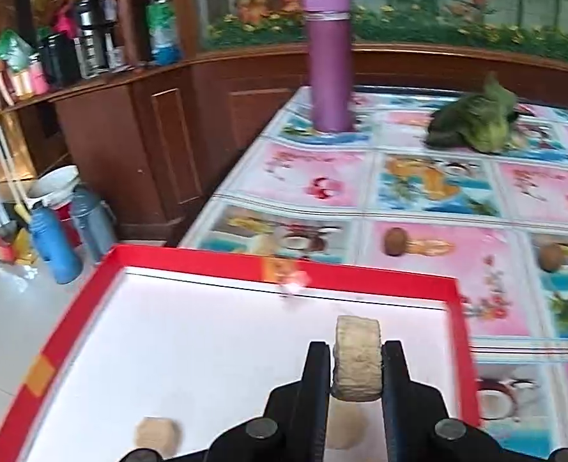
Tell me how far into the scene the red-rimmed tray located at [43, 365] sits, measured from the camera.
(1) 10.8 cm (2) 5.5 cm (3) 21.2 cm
(3)

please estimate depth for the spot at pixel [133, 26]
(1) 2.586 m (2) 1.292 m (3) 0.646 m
(2)

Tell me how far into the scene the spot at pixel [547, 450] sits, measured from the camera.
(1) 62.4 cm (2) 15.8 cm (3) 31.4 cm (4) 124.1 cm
(2)

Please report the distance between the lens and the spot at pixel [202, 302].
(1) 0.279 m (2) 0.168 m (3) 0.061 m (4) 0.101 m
(1)

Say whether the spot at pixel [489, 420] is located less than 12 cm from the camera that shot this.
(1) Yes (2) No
(2)

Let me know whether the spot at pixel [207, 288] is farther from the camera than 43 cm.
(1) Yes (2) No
(2)

